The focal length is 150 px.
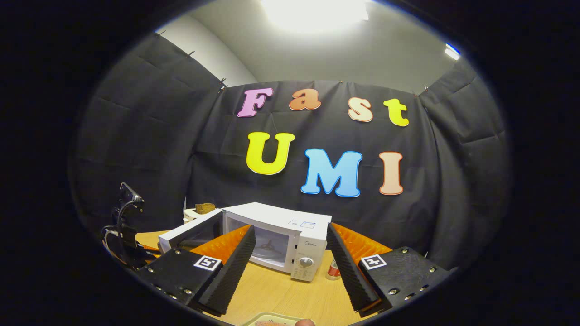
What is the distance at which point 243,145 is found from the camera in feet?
3.34

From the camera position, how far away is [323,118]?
3.050 feet

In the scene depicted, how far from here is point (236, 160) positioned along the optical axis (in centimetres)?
100.3

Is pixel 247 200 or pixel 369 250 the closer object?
pixel 369 250

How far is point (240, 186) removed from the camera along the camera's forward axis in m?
0.97

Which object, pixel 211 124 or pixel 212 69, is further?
pixel 212 69

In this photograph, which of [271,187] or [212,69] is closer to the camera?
[271,187]

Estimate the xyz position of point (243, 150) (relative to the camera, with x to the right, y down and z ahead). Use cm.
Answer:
(-34.7, -13.2, 100.9)

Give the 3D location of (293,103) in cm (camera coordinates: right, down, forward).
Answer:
(2.3, -55.3, 102.7)

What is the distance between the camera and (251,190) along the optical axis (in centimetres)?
94.6

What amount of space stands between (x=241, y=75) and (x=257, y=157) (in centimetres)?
236.4

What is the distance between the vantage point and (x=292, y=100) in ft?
3.40

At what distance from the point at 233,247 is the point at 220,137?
116.0 centimetres

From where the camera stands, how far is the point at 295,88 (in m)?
1.07

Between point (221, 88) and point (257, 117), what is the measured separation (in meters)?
0.77

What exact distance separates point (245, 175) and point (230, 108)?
71.7 centimetres

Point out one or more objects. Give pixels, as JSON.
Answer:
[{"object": "microwave", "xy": [290, 235]}]

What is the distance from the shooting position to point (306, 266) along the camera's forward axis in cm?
34.6
